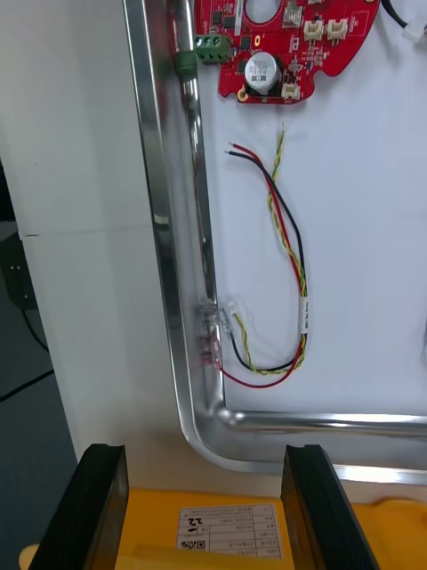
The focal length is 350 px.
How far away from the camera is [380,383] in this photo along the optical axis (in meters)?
0.226

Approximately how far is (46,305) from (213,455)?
161mm

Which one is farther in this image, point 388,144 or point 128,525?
point 128,525

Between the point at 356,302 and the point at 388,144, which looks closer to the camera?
the point at 388,144

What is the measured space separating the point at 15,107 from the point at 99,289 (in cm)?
12.8

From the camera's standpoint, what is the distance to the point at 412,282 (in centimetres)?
20.3

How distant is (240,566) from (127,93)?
29.5 centimetres

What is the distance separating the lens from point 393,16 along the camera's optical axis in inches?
6.62

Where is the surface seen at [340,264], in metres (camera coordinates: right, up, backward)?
(0.080, 0.012, -0.208)

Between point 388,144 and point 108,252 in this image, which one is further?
point 108,252

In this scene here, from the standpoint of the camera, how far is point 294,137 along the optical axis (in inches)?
7.60

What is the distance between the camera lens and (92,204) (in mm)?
230

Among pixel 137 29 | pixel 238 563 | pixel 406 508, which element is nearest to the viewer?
pixel 137 29

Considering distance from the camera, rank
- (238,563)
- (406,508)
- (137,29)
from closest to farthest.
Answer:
1. (137,29)
2. (238,563)
3. (406,508)

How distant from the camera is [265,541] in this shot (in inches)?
9.52

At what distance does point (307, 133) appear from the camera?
191mm

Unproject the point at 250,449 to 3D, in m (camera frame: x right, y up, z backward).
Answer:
(0.030, -0.112, -0.238)

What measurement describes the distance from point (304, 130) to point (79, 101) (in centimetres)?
13.6

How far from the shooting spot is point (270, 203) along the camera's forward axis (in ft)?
0.676

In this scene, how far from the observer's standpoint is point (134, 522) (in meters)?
0.267

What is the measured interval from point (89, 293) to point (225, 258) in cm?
10.3

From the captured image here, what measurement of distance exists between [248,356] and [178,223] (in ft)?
0.338

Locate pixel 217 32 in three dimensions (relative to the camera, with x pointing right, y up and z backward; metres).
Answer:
(0.006, 0.133, -0.183)
